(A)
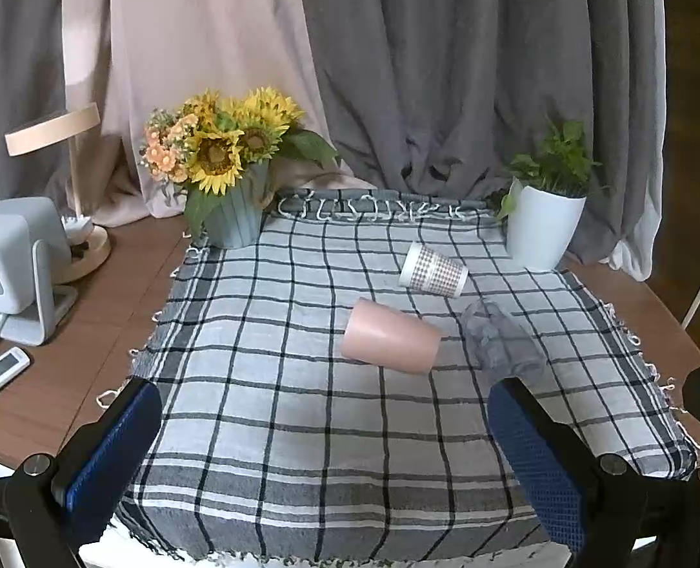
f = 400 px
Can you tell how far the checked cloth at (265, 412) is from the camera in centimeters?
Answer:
40.8 centimeters from the camera.
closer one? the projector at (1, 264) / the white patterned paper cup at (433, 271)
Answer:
The projector, I think.
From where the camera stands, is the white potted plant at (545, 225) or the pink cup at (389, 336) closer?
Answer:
The pink cup.
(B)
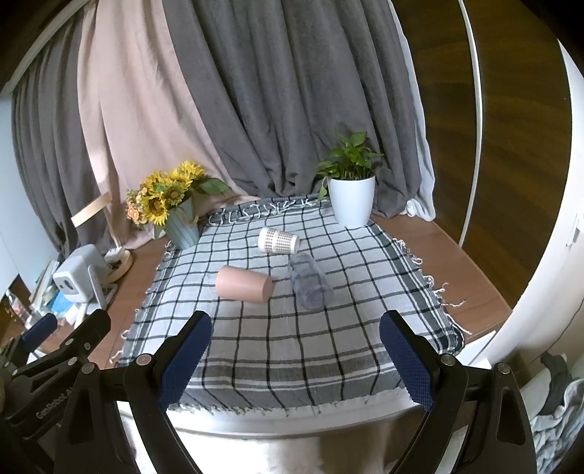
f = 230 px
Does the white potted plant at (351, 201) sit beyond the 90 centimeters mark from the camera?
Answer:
no
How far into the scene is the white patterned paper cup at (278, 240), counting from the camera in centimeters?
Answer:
About 56.6 centimeters from the camera.
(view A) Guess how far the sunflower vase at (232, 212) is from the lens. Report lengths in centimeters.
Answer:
Its depth is about 63.7 centimeters.
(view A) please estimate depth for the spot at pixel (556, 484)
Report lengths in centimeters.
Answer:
7.0 centimeters, roughly.
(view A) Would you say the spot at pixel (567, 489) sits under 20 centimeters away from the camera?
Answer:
yes
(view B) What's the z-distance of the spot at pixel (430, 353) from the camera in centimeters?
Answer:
Somewhere near 7.0 centimeters.
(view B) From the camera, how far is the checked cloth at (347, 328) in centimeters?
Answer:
Somewhere near 38.5 centimeters.
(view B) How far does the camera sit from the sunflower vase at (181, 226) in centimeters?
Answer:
Roughly 65.1 centimeters.
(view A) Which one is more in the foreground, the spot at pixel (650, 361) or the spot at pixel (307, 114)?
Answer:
It's the spot at pixel (650, 361).
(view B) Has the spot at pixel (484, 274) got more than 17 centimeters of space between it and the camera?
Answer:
yes
